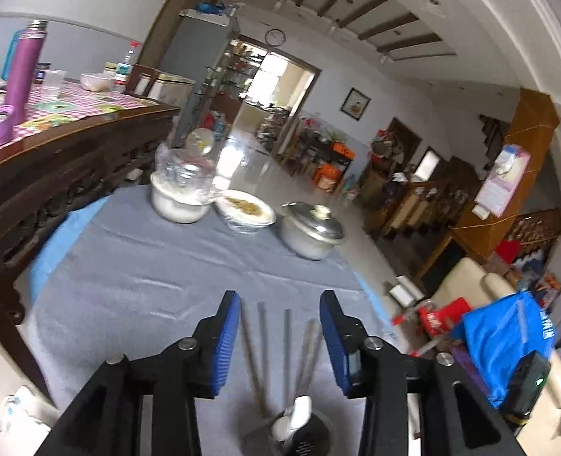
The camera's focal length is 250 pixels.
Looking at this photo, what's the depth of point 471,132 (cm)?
392.6 cm.
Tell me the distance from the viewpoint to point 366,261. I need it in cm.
256.8 cm.
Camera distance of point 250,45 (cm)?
366.6 cm.
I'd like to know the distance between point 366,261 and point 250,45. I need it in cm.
420.4 cm.
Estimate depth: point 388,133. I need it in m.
4.685 m.
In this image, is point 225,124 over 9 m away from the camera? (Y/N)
N.
